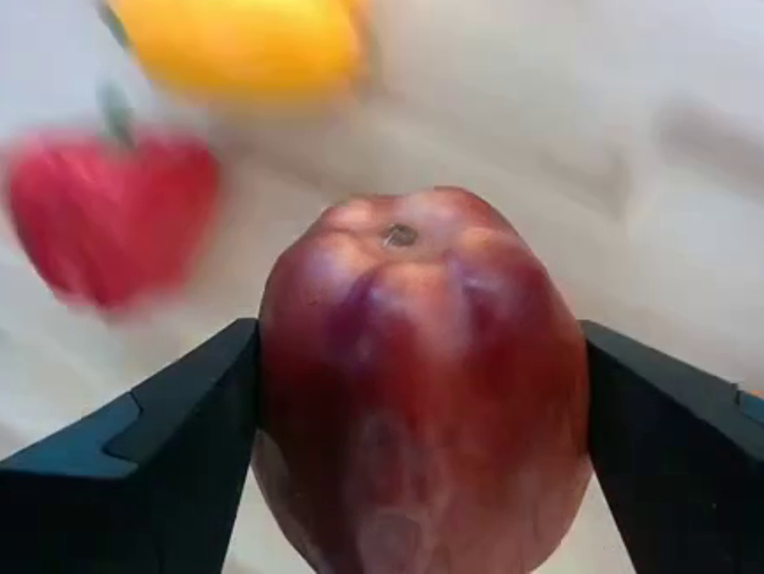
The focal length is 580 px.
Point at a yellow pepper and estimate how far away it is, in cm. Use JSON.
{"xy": [233, 7], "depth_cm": 16.8}
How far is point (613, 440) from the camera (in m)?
0.09
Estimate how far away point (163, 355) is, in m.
0.27
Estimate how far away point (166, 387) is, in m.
0.08
